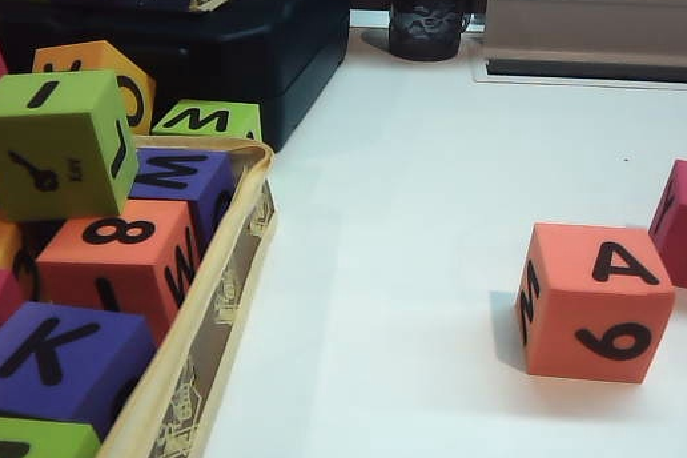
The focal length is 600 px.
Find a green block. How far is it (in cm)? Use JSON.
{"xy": [51, 131], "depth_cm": 25.5}
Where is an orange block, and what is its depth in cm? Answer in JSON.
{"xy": [595, 297], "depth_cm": 24.6}
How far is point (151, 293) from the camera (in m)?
0.263
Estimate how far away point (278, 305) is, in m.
0.314
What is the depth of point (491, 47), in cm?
65.0
